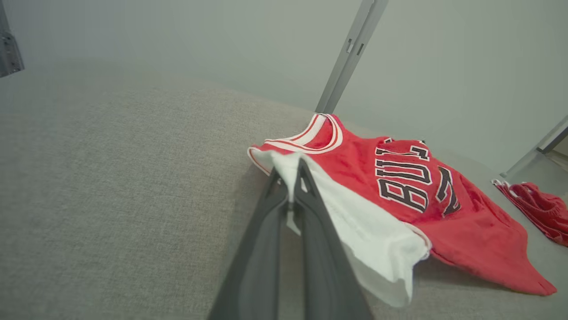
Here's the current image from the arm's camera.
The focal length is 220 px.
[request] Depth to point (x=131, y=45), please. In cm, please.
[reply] About 54.1 centimeters.
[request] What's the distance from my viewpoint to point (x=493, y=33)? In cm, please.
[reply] Roughly 57.0 centimeters.
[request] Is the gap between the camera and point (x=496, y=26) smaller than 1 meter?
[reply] Yes
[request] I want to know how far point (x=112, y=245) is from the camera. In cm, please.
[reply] Maybe 14.4 centimeters.
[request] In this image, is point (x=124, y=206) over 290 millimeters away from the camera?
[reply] No
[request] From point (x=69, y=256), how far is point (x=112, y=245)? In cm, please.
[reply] Straight line: 2.4 centimeters.
